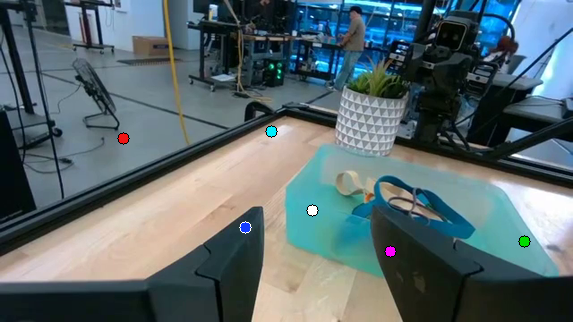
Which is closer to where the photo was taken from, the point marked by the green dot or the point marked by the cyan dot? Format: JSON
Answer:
{"answer": "point marked by the green dot"}
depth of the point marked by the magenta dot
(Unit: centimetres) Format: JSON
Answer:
{"answer_cm": 8.9}
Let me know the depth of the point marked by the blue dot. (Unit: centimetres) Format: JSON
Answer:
{"answer_cm": 8.5}
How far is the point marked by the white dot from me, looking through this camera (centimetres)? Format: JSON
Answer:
{"answer_cm": 29.7}
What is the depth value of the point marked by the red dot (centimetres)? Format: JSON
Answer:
{"answer_cm": 255.5}
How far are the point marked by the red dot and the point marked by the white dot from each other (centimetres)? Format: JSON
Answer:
{"answer_cm": 272.2}
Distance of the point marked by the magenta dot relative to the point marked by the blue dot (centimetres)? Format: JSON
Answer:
{"answer_cm": 4.5}
